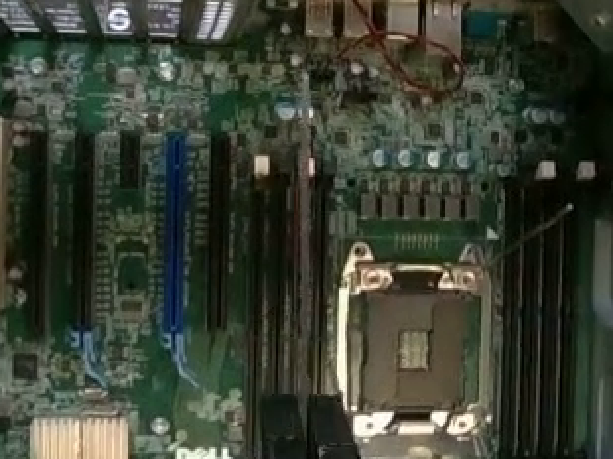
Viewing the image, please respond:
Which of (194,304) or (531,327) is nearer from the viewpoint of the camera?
(194,304)

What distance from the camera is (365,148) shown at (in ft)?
1.23

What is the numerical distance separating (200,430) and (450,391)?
0.401 ft

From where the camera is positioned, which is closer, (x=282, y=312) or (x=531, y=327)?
(x=282, y=312)

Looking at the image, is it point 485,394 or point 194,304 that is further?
point 485,394

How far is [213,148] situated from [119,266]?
0.231ft

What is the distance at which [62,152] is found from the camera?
1.142 ft

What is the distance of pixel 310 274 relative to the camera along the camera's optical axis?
37.0cm

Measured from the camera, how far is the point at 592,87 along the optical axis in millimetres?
397

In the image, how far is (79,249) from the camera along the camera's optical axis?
0.35 m

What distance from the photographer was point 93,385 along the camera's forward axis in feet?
1.16

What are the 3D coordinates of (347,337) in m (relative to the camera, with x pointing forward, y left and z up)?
(0.376, -0.019, -0.051)

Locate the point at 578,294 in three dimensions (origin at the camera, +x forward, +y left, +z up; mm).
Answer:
(397, -134, -32)

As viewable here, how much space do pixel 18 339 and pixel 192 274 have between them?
85 mm

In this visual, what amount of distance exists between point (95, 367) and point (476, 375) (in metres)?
0.18

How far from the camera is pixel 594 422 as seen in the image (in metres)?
0.40

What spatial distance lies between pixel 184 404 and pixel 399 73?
188 mm

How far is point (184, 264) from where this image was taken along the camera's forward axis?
0.36 m

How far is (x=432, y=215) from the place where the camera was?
37.7cm

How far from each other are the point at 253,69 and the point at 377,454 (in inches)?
7.52

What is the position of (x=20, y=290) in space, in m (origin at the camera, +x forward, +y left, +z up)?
(0.347, 0.131, -0.028)
